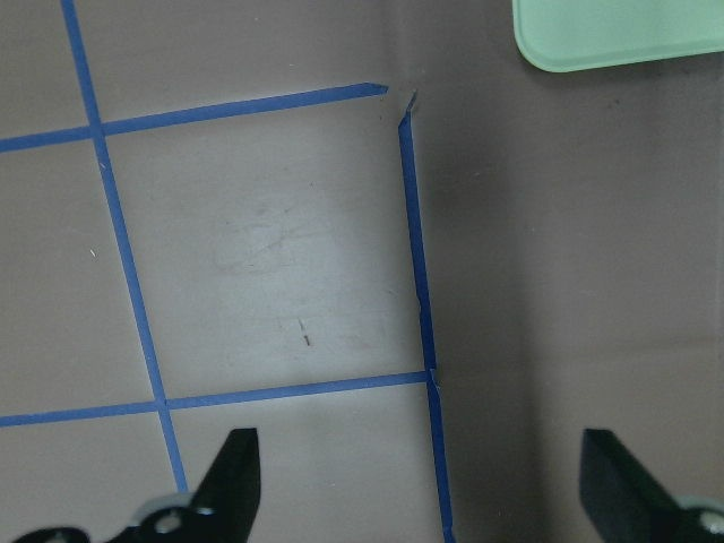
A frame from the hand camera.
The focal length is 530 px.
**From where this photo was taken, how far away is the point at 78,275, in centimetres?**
The point at 78,275 is at a depth of 44.7 cm.

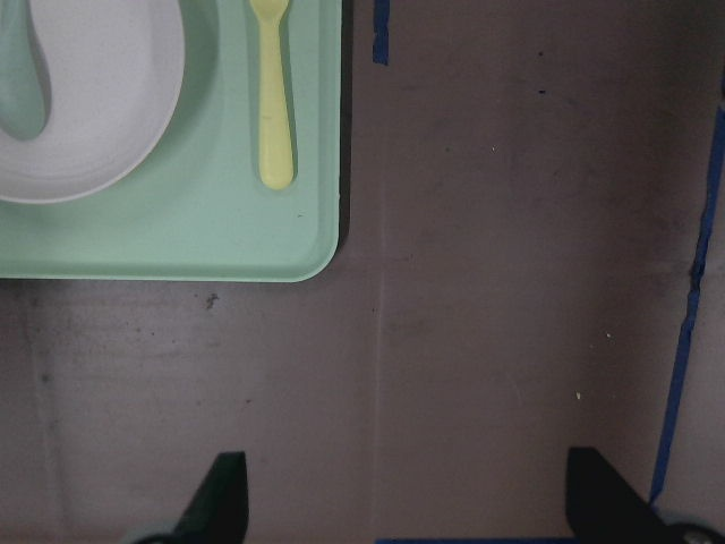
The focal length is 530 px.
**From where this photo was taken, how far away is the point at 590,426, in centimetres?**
The point at 590,426 is at a depth of 41.3 cm.

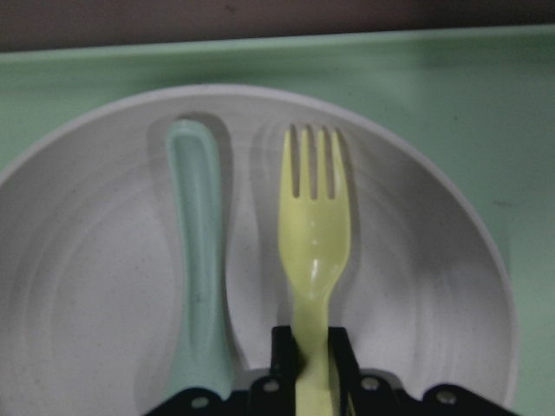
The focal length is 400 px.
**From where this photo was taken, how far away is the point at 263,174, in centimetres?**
The point at 263,174 is at a depth of 14.7 cm.

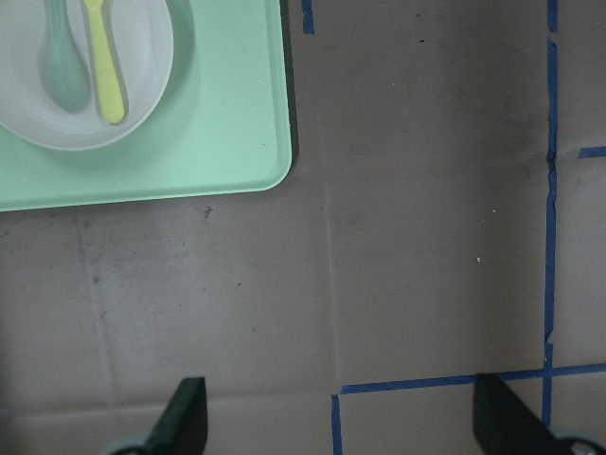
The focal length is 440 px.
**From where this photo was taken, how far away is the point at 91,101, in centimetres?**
The point at 91,101 is at a depth of 42.5 cm.

